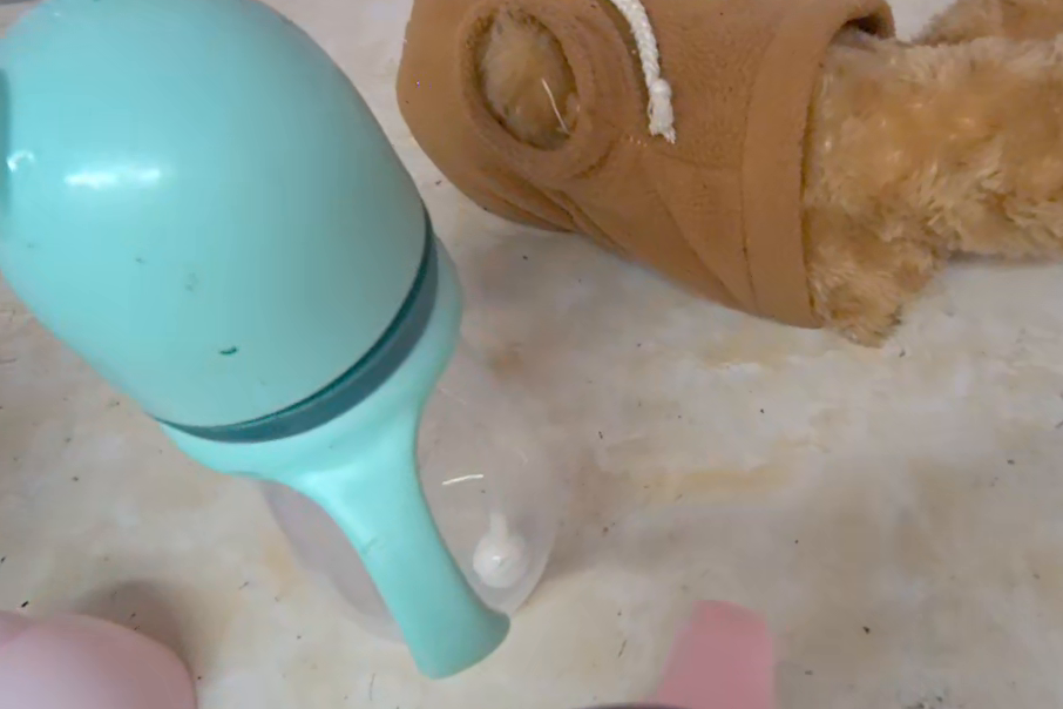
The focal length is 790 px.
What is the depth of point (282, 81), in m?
0.132
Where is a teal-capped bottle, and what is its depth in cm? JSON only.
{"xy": [167, 159], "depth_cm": 12.2}
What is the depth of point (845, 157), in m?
0.232
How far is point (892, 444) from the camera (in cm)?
27.8
